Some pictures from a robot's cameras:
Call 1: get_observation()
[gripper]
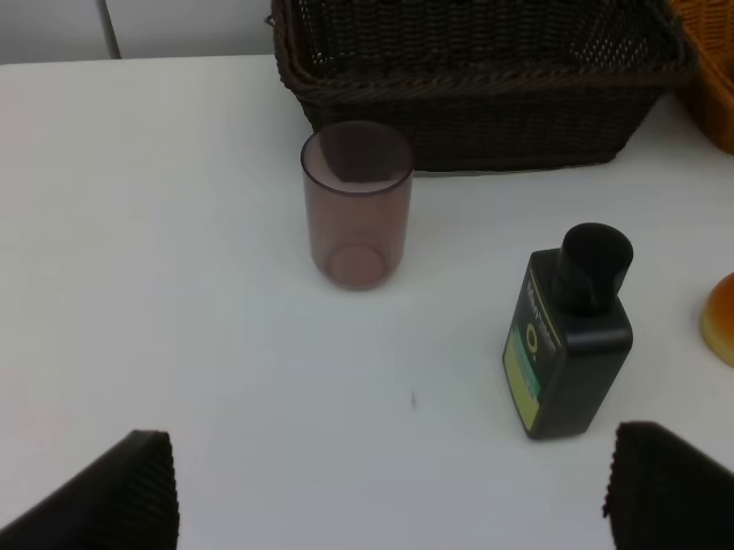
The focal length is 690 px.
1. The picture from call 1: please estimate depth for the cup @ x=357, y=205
about 15.9 in
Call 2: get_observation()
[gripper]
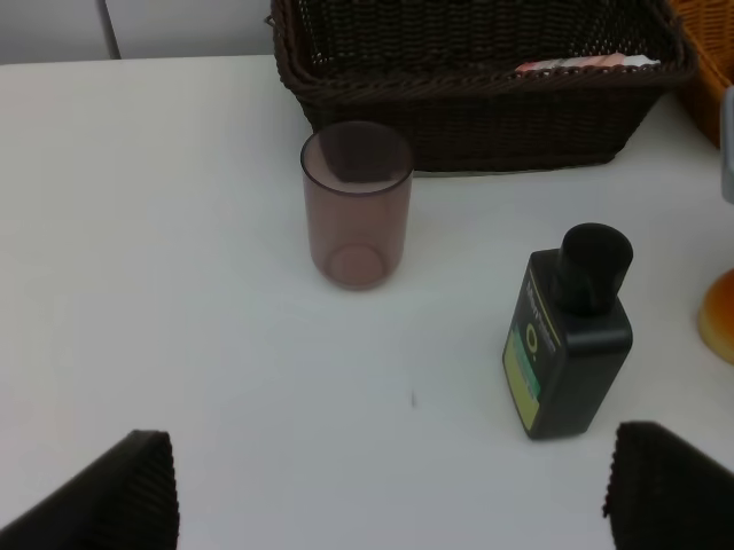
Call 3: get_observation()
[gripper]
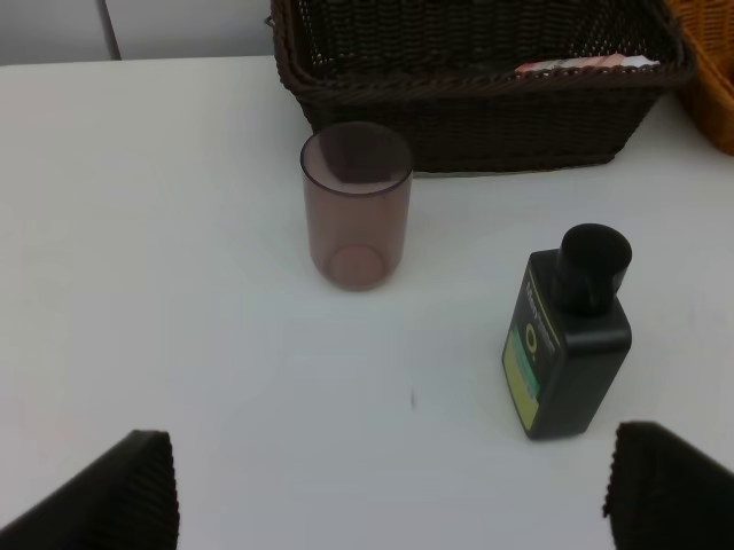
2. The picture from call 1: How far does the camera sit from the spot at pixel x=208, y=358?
about 17.1 in
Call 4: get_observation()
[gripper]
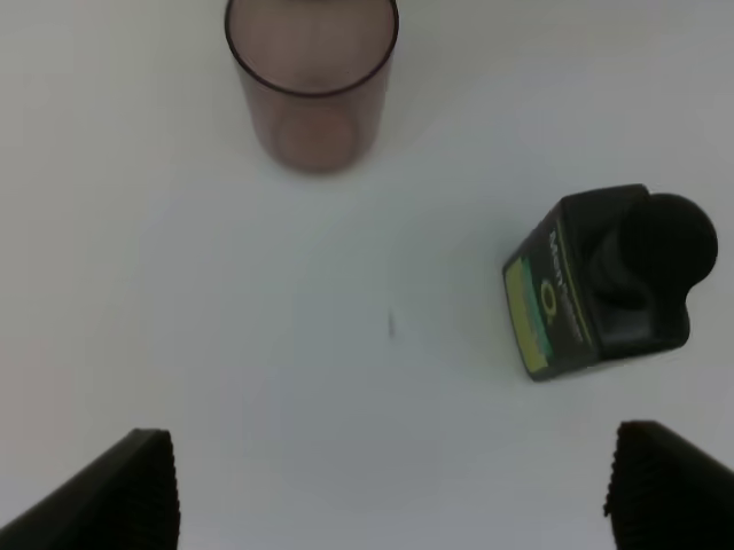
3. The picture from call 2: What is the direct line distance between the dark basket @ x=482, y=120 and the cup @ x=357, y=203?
about 5.7 in
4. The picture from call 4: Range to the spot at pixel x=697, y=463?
about 4.0 in
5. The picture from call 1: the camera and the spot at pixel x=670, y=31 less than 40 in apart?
yes
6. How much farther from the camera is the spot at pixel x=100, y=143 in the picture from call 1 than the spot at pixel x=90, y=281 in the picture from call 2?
3.5 in
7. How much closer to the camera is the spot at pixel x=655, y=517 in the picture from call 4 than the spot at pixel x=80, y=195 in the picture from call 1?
16.3 in
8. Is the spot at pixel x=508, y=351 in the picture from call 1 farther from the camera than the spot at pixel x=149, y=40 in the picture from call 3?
no
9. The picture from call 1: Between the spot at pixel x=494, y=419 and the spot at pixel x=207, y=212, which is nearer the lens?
the spot at pixel x=494, y=419
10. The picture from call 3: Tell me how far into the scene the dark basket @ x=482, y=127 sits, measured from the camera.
about 19.8 in
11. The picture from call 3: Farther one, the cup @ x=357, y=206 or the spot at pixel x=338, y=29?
the spot at pixel x=338, y=29
